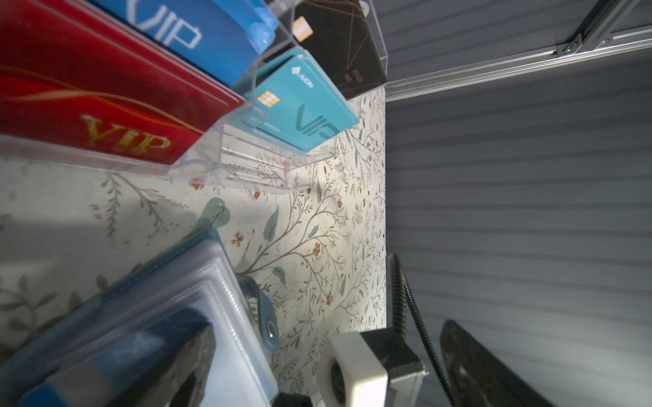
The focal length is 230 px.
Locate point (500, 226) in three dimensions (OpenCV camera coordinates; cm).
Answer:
(44.5, 5.5, 58.2)

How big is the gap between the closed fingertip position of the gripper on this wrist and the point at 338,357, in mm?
31

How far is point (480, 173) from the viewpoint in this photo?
23.91 inches

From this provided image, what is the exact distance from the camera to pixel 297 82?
120mm

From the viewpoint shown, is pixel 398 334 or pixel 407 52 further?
pixel 407 52

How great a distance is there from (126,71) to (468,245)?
0.71m

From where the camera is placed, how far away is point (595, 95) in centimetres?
51.8

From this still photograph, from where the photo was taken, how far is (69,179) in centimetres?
9.1

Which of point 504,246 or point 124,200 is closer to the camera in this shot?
point 124,200

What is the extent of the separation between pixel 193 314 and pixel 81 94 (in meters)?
0.08

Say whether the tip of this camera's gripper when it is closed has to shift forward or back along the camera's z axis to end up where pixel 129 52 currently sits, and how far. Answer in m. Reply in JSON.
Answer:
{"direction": "back", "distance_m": 0.026}

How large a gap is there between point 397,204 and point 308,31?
627mm

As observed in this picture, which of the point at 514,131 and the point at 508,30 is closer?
the point at 508,30

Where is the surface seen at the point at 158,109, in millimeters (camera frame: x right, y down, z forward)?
(-64, -34, 87)

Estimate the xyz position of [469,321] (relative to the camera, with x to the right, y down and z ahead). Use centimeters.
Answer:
(37.7, 28.8, 60.1)

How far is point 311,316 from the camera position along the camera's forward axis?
266 millimetres

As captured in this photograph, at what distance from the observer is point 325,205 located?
0.993 ft

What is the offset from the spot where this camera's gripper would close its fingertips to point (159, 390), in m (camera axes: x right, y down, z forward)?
(-0.047, -0.001, -0.029)

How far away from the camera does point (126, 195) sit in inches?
4.25

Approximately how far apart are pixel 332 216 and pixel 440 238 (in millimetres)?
451

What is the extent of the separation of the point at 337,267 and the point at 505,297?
51.0 cm

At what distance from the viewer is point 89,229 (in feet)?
0.32

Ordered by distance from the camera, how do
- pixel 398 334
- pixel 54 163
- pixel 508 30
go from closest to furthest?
1. pixel 54 163
2. pixel 398 334
3. pixel 508 30

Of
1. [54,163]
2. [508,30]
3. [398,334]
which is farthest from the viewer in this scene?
[508,30]

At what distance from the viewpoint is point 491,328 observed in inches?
22.81

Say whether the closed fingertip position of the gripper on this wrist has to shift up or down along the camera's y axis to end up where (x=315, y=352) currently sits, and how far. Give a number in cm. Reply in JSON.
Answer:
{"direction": "down", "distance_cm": 11.5}

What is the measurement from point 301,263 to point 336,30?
19.5 centimetres
